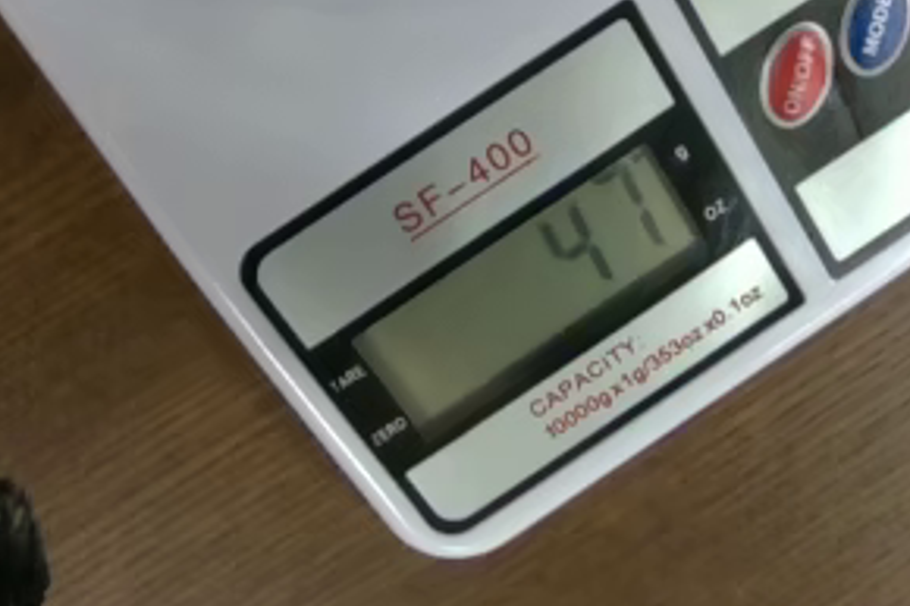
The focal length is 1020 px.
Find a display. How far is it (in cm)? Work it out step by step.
Position in the image: (610, 237)
Opposite edges: (391, 387), (673, 193)
Size in pixels = √((673 − 391)² + (387 − 193)²) = 342 px
Real size ≈ 5.1 cm
Distance from the camera = focal length × real size ÷ size in pixels = 1020 × 5.1 ÷ 342 = 15.2 cm
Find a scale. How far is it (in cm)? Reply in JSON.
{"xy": [560, 26], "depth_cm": 14.5}
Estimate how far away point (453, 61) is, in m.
0.143
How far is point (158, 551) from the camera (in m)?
0.170
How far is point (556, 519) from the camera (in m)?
0.177
